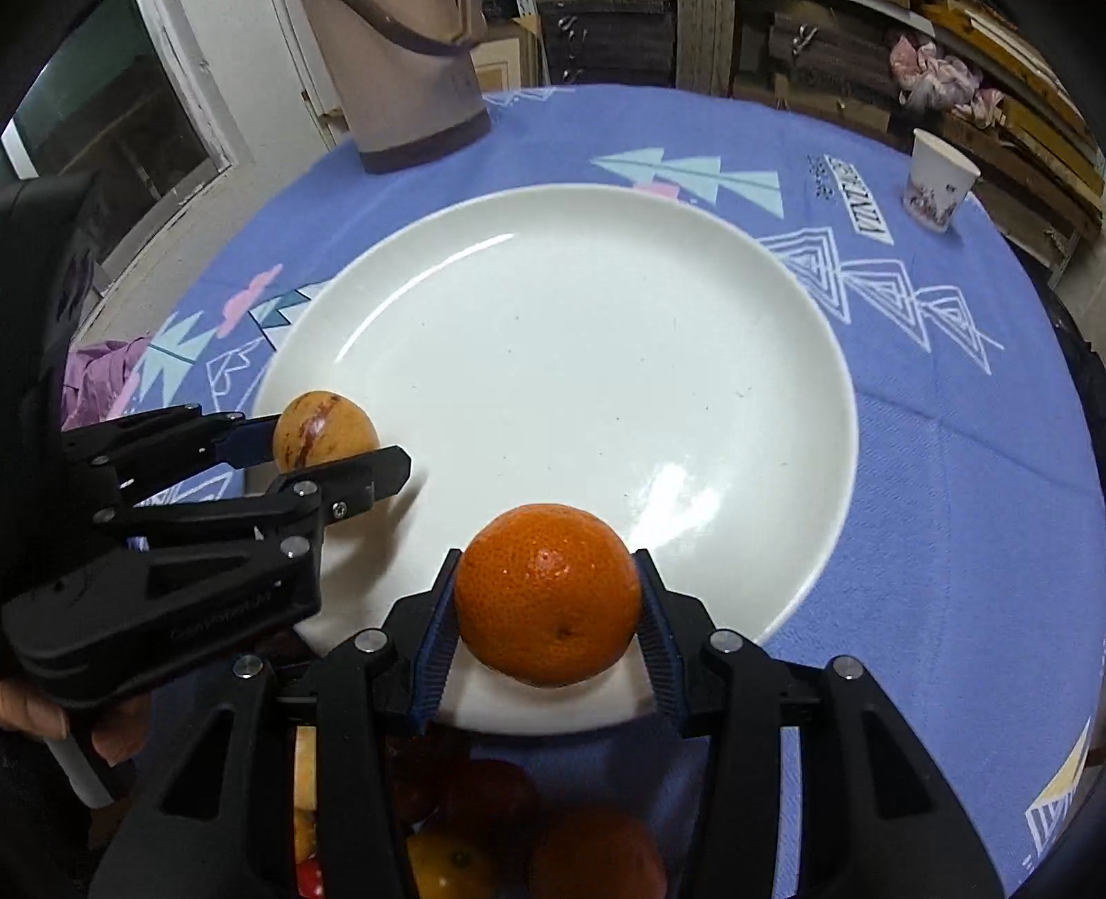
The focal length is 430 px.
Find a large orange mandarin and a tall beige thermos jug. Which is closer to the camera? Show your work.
Large orange mandarin: pixel (547, 591), depth ~ 9.0 cm
Tall beige thermos jug: pixel (435, 113), depth ~ 31.5 cm
Comparison: 9.0 < 31.5
Closer to the camera: large orange mandarin
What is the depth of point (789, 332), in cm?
15.6
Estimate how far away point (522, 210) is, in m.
0.21
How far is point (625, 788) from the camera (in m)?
0.11
